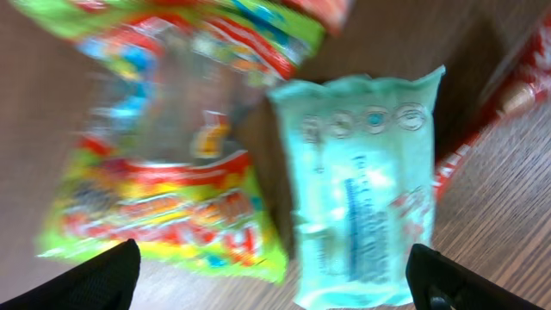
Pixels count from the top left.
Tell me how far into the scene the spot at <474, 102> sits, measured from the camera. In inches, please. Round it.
6 in
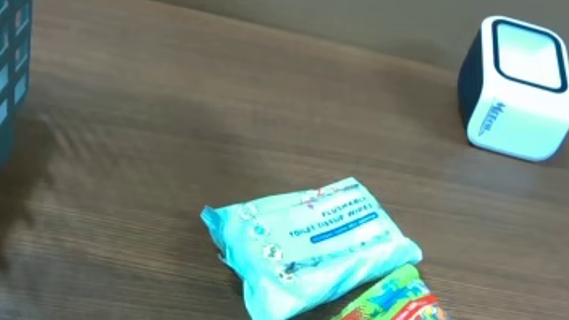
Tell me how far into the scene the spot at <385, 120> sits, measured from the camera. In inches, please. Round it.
20 in
